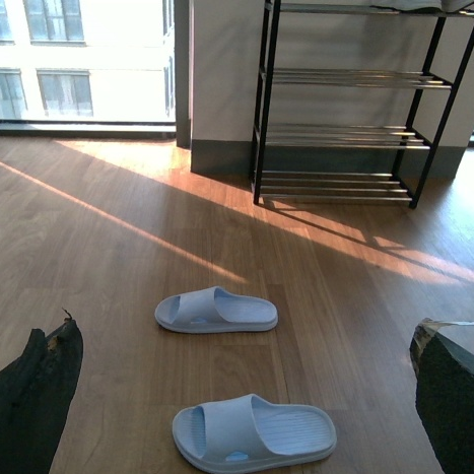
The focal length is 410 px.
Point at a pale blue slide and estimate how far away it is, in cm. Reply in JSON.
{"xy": [246, 433], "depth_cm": 57.4}
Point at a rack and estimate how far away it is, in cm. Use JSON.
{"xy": [273, 75], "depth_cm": 119.2}
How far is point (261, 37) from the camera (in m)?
1.178
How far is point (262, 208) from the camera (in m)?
1.200
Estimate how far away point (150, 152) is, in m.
1.579
